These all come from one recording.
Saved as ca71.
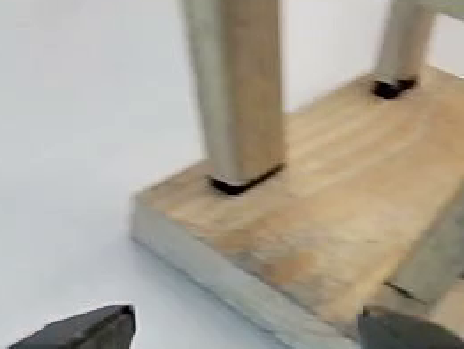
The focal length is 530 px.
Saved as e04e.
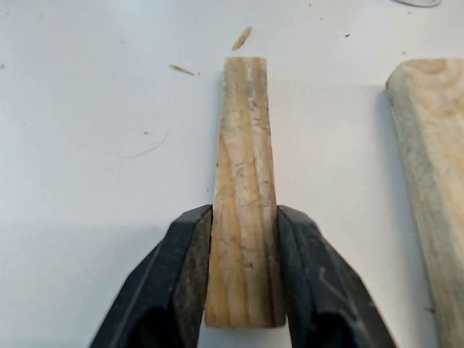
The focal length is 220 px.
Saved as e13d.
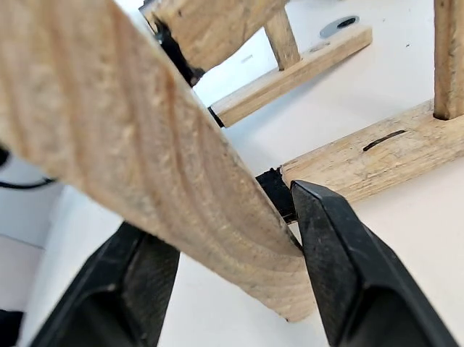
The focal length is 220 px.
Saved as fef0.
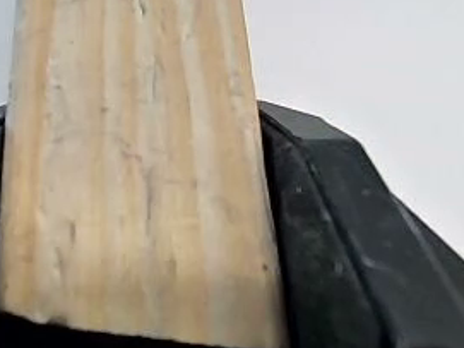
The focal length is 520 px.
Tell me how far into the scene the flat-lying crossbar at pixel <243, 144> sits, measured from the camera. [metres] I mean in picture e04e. 0.108 metres
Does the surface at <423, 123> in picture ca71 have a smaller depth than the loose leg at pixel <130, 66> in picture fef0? nope
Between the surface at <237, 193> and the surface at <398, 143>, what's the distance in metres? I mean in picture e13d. 0.102 metres
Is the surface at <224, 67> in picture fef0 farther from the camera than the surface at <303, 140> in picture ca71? nope
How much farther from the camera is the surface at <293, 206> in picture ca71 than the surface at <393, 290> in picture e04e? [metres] 0.126 metres
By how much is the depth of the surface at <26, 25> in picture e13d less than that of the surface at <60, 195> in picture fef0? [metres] 0.036 metres
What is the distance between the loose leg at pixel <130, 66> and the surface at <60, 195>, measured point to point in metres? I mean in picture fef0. 0.023 metres
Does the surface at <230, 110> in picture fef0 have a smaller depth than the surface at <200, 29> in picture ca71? yep
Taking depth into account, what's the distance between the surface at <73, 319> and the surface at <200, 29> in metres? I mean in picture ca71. 0.118 metres
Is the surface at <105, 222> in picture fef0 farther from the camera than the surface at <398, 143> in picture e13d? nope
